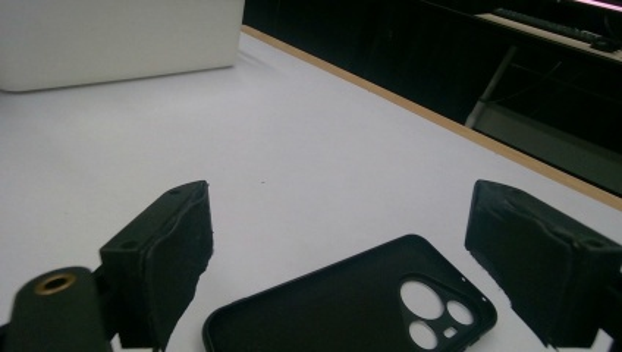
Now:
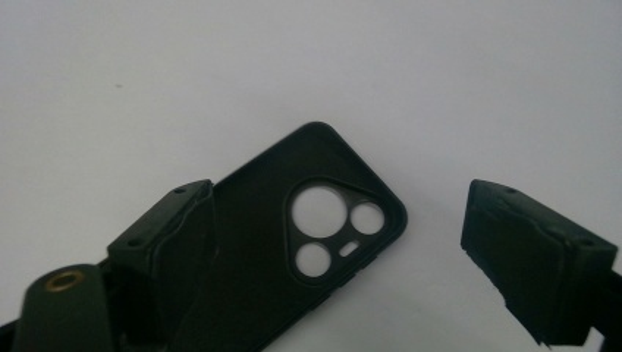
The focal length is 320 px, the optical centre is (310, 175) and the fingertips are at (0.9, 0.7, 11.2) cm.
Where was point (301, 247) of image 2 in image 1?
[411, 322]
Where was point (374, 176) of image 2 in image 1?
[465, 280]
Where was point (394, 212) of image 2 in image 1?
[482, 311]
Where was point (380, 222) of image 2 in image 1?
[471, 317]
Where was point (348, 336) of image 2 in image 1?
out of view
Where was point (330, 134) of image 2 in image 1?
[426, 244]
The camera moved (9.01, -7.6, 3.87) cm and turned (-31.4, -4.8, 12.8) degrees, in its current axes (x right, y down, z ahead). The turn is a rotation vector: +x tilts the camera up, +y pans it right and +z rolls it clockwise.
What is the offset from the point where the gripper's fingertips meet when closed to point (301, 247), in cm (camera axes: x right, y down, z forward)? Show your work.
In image 1: (411, 322)
Lens distortion: small
Corrected for the turn = (411, 322) rotated by (31.4, 4.8, -12.8) degrees = (443, 113)
Parallax in x = 443 − 301 = 142 px
Pixels from centre = 443 − 310 = 133 px
Depth = (focal length × move right − pixels from centre × move ahead) / parallax = (320 × 9.01 − 133 × 3.87) / 142 = (2883.2 − 514.71) / 142 = 2368.49 / 142 = 16.7 cm
Right of the camera = (x − centre x) × depth / focal length = (301 − 310) × 16.7 / 320 = -0.5 cm
Down from the camera = (y − centre y) × depth / focal length = (247 − 175) × 16.7 / 320 = 3.8 cm
Offset = (right, down, depth) − fingertips = (-0.5, 3.8, 16.7) − (0.9, 0.7, 11.2) = (-1.4, 3.1, 5.5) cm
Between the fingers? no
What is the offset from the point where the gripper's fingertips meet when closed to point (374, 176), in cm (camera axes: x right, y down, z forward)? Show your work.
In image 1: (465, 280)
Lens distortion: small
Corrected for the turn = (465, 280) rotated by (31.4, 4.8, -12.8) degrees = (501, 59)
Parallax in x = 501 − 374 = 127 px
Pixels from centre = 501 − 310 = 191 px
Depth = (focal length × move right − pixels from centre × move ahead) / parallax = (320 × 9.01 − 191 × 3.87) / 127 = (2883.2 − 739.17) / 127 = 2144.03 / 127 = 16.9 cm
Right of the camera = (x − centre x) × depth / focal length = (374 − 310) × 16.9 / 320 = 3.4 cm
Down from the camera = (y − centre y) × depth / focal length = (176 − 175) × 16.9 / 320 = 0.1 cm
Offset = (right, down, depth) − fingertips = (3.4, 0.1, 16.9) − (0.9, 0.7, 11.2) = (2.5, -0.6, 5.7) cm
Between the fingers? no
